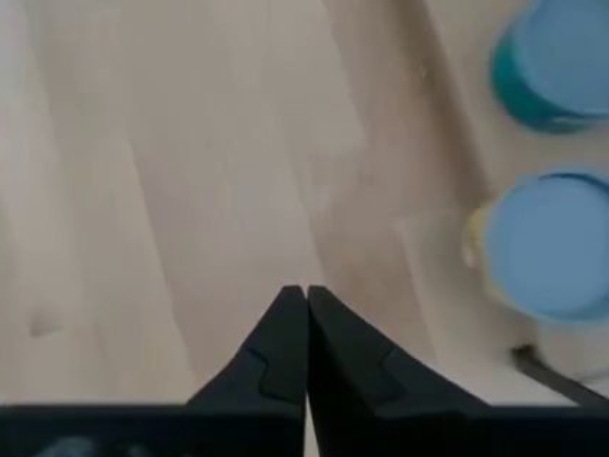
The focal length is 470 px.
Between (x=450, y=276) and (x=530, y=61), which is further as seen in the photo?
(x=450, y=276)

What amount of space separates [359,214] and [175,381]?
154mm

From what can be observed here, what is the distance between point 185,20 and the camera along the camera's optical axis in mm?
307

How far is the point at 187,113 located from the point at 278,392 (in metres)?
0.269

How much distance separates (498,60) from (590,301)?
120mm

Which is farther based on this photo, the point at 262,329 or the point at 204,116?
the point at 204,116

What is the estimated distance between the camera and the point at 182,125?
0.985 ft

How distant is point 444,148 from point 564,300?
0.386 ft

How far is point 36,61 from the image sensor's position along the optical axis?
308mm

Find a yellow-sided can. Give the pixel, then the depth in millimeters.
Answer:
(566, 245), 212 millimeters

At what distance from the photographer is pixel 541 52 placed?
0.737 feet

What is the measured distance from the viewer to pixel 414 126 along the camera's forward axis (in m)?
0.295

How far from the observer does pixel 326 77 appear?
30.0cm

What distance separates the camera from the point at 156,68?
0.305 m

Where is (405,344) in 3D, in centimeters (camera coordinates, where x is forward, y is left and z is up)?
(28.3, -5.9, -6.9)

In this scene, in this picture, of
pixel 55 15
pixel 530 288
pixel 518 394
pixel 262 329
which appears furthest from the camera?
pixel 55 15

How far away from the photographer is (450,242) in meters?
0.288

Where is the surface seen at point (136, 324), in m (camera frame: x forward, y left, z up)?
(0.289, 0.107, -0.061)
